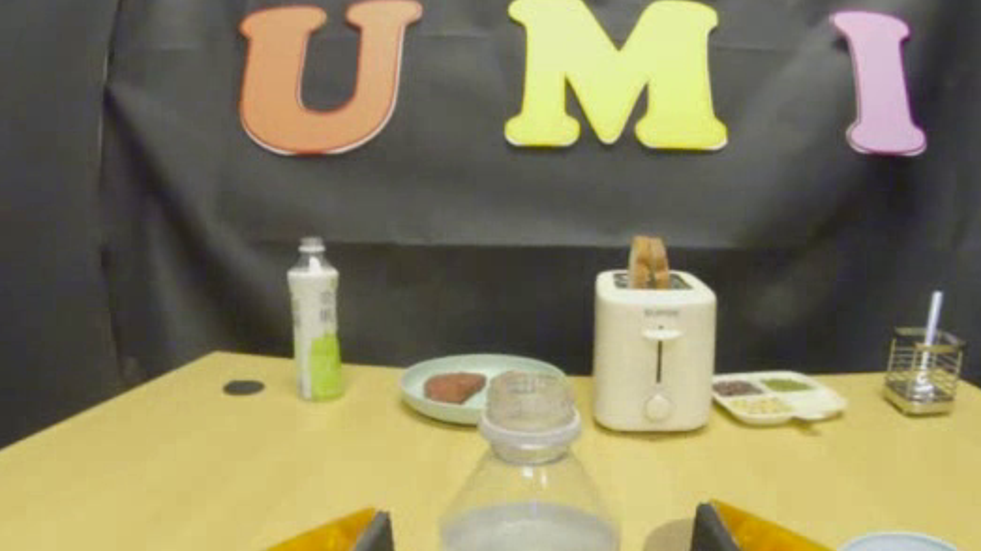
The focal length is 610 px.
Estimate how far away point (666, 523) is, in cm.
41.1
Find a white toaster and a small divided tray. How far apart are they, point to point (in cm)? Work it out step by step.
White toaster: pixel (657, 325), depth ≈ 59.5 cm
Small divided tray: pixel (773, 394), depth ≈ 68.9 cm
Difference in the image plane ≈ 19.7 cm
Depth difference = 68.9 - 59.5 = 9.4 cm
Distance = sqrt(difference in the image plane^2 + depth difference^2) = sqrt(19.7^2 + 9.4^2) = 21.8 cm
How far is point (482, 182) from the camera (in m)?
0.888
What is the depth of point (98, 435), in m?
0.461
